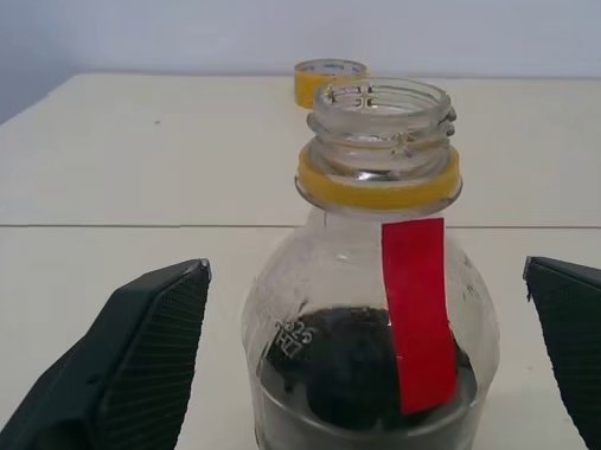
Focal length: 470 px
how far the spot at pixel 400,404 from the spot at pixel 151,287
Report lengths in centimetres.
Looks like 5.4 centimetres.
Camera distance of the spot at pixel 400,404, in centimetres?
The spot at pixel 400,404 sits about 9.3 centimetres away.
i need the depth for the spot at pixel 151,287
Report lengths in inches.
Roughly 3.1 inches from the viewpoint.
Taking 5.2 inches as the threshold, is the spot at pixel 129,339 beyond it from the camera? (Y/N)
N
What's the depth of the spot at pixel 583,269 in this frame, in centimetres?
The spot at pixel 583,269 sits about 8.4 centimetres away.
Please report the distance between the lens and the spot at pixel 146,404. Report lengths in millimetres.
That's 70 millimetres.
